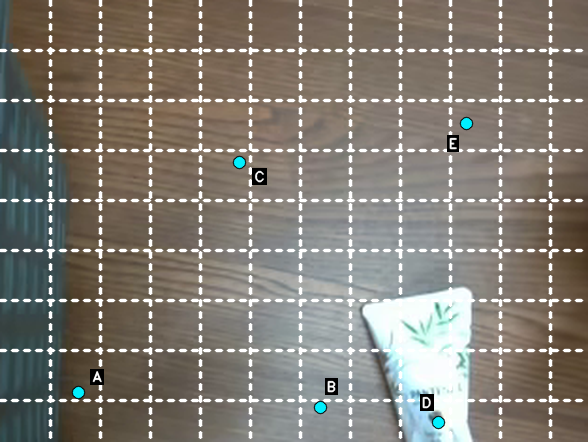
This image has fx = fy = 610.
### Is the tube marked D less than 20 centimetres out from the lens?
no

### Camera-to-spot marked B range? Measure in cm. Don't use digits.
forty-five centimetres

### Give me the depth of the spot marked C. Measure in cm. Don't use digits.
forty-seven centimetres

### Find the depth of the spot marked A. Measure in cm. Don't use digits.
forty-three centimetres

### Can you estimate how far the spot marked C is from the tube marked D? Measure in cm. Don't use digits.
twenty-four centimetres

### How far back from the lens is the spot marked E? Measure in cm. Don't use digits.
forty-nine centimetres

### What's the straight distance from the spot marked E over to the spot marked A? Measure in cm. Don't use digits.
thirty-six centimetres

